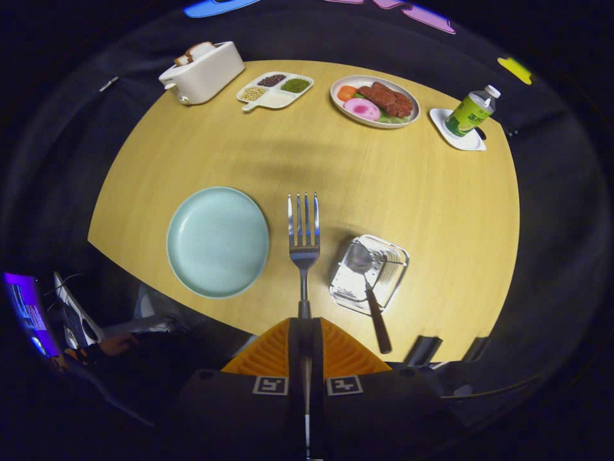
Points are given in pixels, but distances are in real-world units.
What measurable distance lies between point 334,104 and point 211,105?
0.321 meters

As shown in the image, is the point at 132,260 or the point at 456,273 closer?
the point at 456,273

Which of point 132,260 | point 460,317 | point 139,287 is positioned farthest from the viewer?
point 139,287

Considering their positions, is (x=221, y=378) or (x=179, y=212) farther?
(x=179, y=212)

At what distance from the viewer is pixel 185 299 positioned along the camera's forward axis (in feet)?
1.163

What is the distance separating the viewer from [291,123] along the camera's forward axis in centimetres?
38.3

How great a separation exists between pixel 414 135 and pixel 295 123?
0.817ft

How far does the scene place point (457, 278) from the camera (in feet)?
1.011

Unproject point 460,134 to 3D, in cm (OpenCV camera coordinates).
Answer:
(32.4, -24.1, 31.0)

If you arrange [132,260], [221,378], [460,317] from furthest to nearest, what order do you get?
[132,260] > [460,317] > [221,378]

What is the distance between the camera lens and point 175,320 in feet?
3.328

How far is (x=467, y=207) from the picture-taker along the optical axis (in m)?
0.323

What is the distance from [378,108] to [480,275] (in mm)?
448

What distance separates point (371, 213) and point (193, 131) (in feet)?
1.522

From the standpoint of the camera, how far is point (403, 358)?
29.5 centimetres

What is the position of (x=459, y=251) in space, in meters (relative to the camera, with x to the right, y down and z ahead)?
(0.284, 0.041, 0.315)

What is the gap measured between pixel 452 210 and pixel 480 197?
0.309 feet

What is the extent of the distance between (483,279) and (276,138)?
0.533 m

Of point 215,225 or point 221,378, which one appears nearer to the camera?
point 221,378

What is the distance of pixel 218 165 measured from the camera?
15.06 inches

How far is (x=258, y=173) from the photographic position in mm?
371

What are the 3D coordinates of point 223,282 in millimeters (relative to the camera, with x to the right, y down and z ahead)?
(-150, 104, 344)

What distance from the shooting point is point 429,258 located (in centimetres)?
32.0
